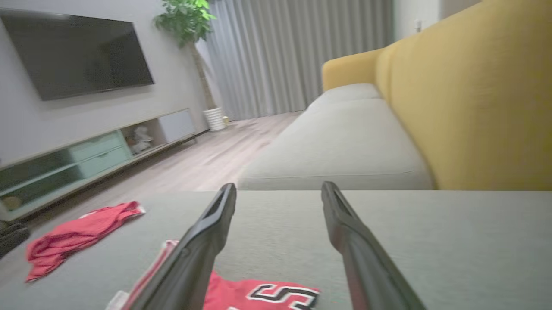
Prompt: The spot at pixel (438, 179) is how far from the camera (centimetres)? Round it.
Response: 52 centimetres, roughly.

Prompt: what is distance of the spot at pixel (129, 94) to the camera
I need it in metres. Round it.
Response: Somewhere near 2.49 metres.

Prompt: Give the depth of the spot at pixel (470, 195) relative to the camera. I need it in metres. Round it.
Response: I'd estimate 0.33 metres.

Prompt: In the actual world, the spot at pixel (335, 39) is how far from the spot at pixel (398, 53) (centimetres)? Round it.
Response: I get 254 centimetres.

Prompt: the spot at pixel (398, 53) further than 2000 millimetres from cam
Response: no

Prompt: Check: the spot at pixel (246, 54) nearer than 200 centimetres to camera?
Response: no

